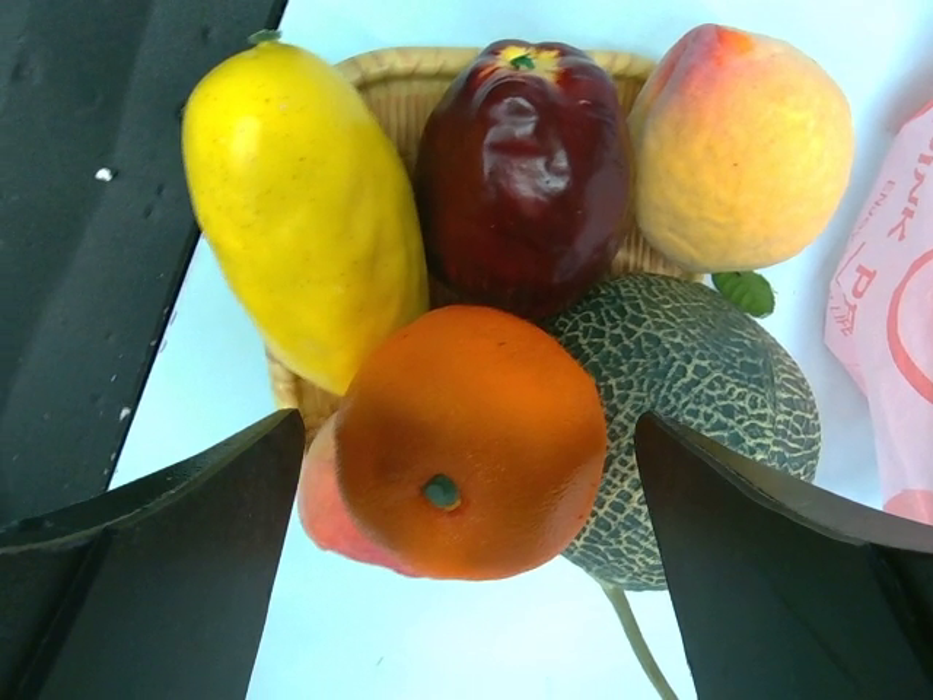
Is it wrong to say the smooth yellow oblong plastic fruit at pixel <302, 200> isn't to the right of the peach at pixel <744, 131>?
Options: no | yes
Answer:
no
If the photo is rotated 180 degrees, on which side of the smooth yellow oblong plastic fruit at pixel <302, 200> does the peach appear, right or left?
Options: left | right
Answer:
left
Suppose a haze effect is added that grows stronger toward the bottom of the picture; which of the melon or the smooth yellow oblong plastic fruit at pixel <302, 200> looks hazier?
Options: the melon | the smooth yellow oblong plastic fruit
Answer:
the melon
Leave the leftmost of the two items and take the other. Which one gets taken, the orange at pixel <471, 423> or the melon?
Options: the melon | the orange
Answer:
the melon
Tap the orange at pixel <471, 423> on its side farthest from the melon. Does it scoot right or left as the camera sees it?
Options: right | left
Answer:
right
Which of the melon or the smooth yellow oblong plastic fruit at pixel <302, 200> sits with a smaller gap to the image's upper border?
Options: the melon | the smooth yellow oblong plastic fruit
Answer:
the smooth yellow oblong plastic fruit
